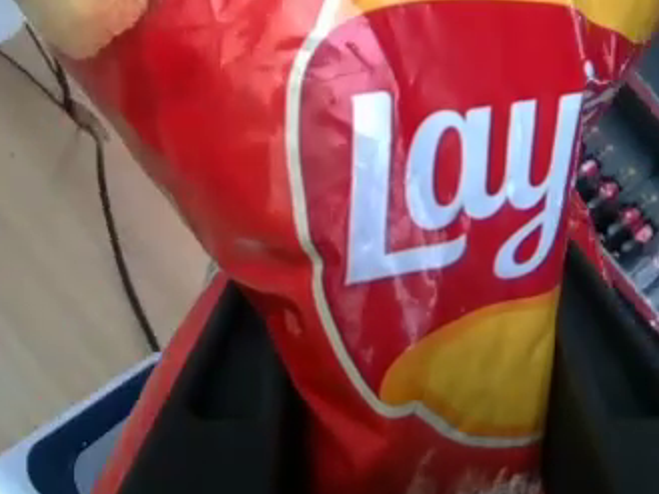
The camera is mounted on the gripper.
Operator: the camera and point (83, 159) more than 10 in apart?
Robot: yes
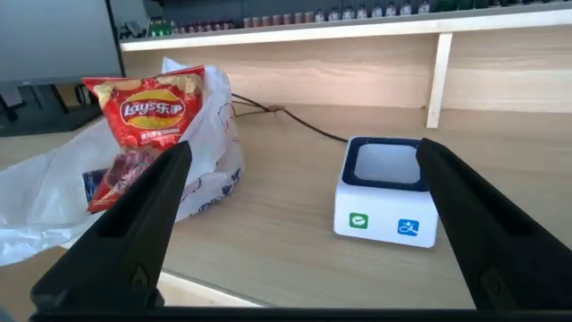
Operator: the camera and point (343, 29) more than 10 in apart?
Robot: yes
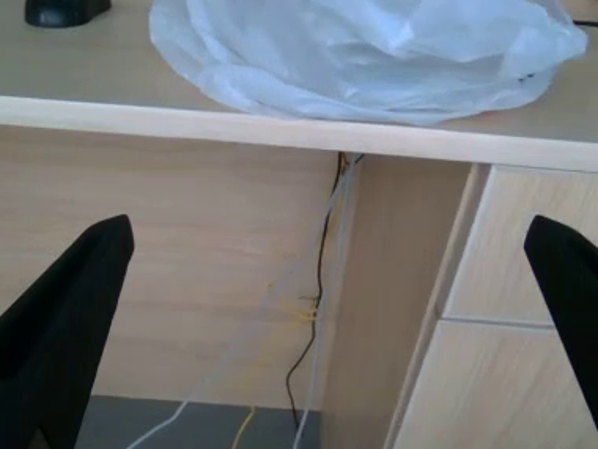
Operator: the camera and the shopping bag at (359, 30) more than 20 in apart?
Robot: no
